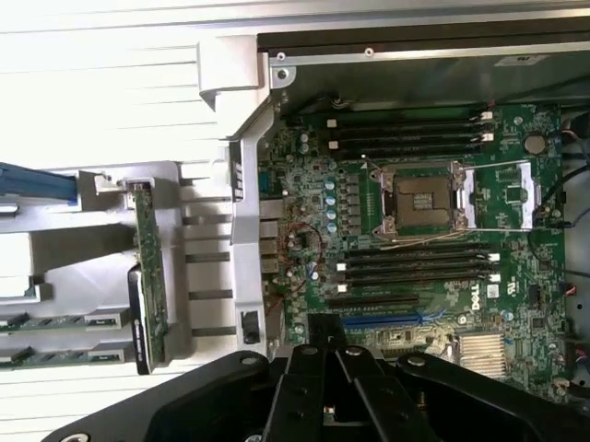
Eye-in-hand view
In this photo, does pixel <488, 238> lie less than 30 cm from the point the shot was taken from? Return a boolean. False
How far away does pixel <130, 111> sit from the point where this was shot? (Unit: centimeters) Around 37.1 cm.
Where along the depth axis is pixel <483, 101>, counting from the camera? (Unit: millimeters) Depth: 345 mm.
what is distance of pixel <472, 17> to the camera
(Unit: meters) 0.365 m, roughly.
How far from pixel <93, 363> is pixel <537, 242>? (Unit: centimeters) roughly 45.9 cm
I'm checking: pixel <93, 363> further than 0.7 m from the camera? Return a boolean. False
